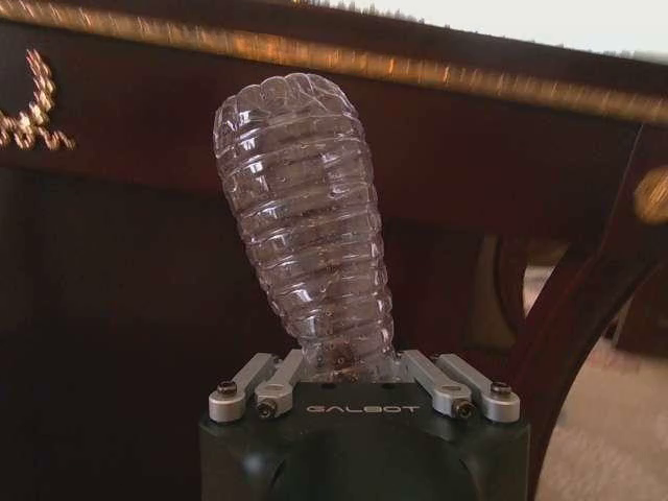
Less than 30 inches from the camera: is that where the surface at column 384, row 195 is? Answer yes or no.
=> Yes
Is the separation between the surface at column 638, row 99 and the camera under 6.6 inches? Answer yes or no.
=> No
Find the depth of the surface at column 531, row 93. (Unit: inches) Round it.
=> 12 inches
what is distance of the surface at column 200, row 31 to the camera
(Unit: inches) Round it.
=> 12 inches
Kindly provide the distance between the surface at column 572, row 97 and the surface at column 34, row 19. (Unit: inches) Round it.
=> 16 inches
